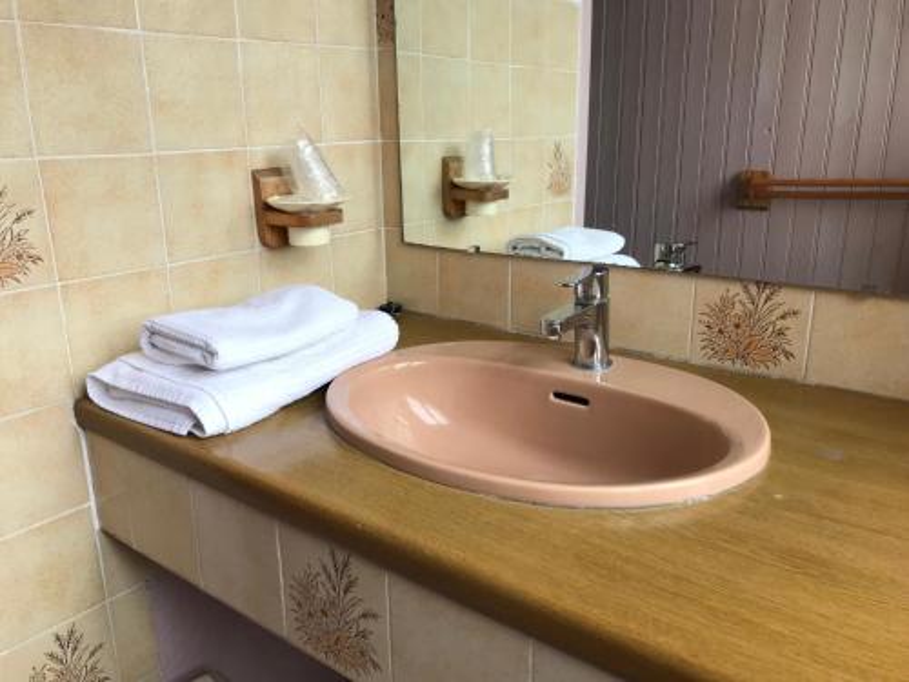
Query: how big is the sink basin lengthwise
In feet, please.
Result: About 1.6 feet.
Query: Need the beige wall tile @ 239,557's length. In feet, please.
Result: close to 0.5 feet
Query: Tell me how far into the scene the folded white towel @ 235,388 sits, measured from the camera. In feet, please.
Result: Close to 4.1 feet.
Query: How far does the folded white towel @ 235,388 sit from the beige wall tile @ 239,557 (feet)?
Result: It comes to 0.6 feet.
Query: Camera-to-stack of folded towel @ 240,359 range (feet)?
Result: 4.2 feet, roughly.
